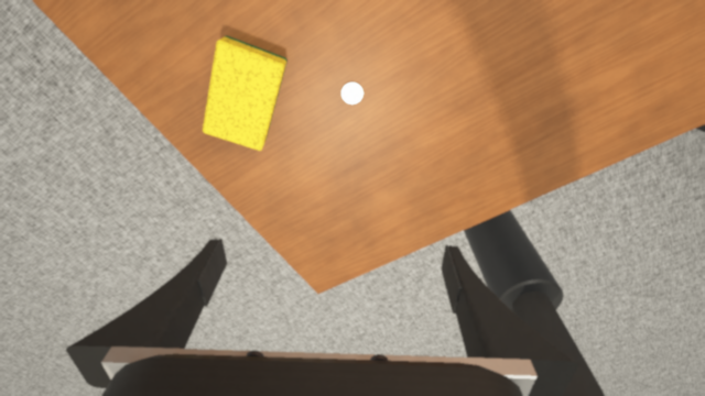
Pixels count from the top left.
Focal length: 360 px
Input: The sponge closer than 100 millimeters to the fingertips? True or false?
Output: false
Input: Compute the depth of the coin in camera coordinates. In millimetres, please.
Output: 354 millimeters
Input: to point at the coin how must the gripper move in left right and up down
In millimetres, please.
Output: right by 2 millimeters and up by 7 millimeters
